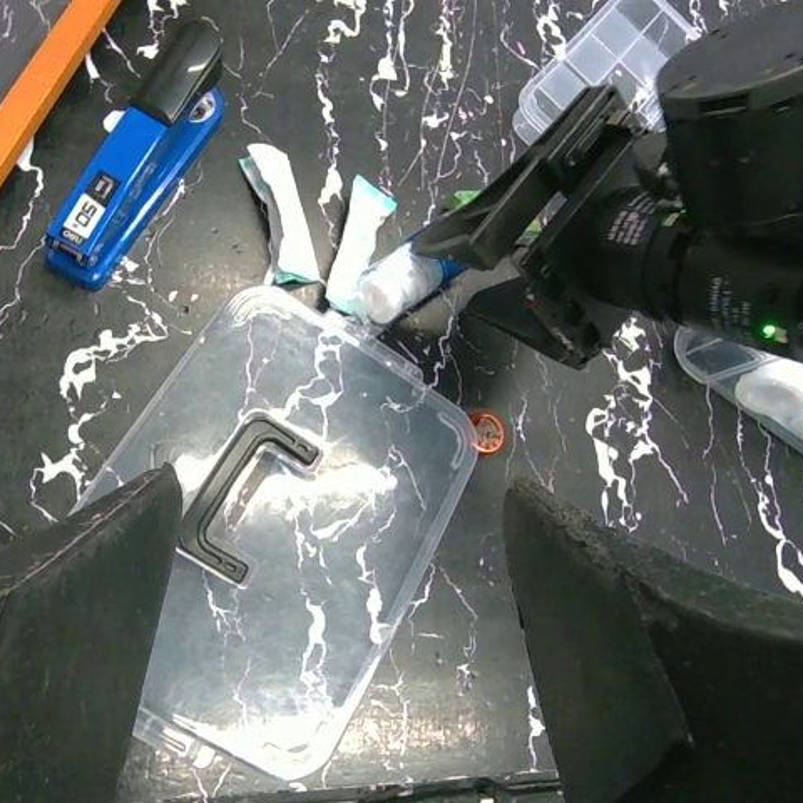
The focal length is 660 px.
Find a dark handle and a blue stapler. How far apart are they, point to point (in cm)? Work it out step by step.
Dark handle: at (184, 71), depth ≈ 33.9 cm
Blue stapler: at (169, 121), depth ≈ 33.6 cm
Offset across the image ≈ 2.8 cm
Depth offset = 33.9 − 33.6 = 0.3 cm
Distance = √(offset across the image² + depth offset²) = √(2.8² + 0.3²) = 2.8 cm
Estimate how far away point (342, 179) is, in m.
0.420
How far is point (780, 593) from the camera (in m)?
0.444
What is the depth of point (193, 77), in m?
0.340
